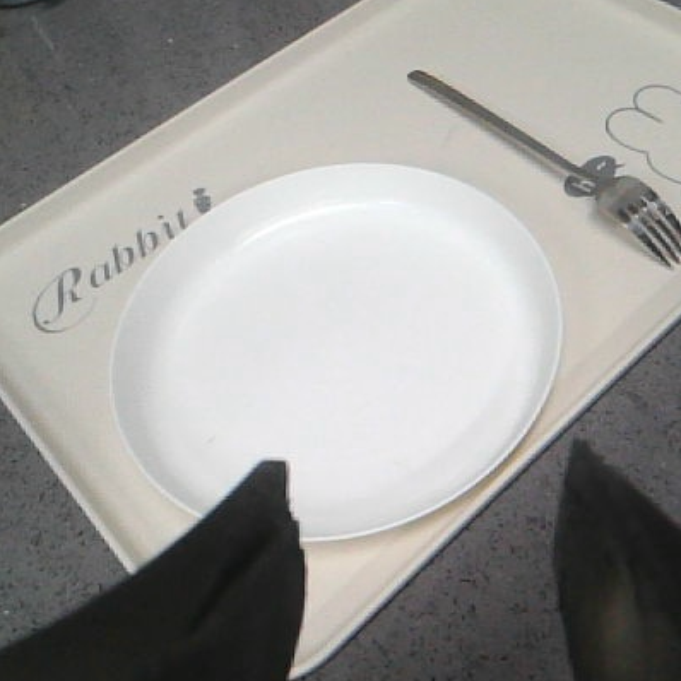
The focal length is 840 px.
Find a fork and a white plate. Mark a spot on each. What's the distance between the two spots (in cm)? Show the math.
Fork: at (627, 199), depth ~ 37.2 cm
White plate: at (349, 324), depth ~ 36.4 cm
Difference across the image ~ 13.4 cm
Depth difference = 37.2 - 36.4 = 0.8 cm
Straight-line distance = sqrt(difference across the image**2 + depth difference**2) = sqrt(13.4**2 + 0.8**2) = 13.4 cm
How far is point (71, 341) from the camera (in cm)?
37.7
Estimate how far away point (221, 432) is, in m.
0.340
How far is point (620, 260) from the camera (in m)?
0.371
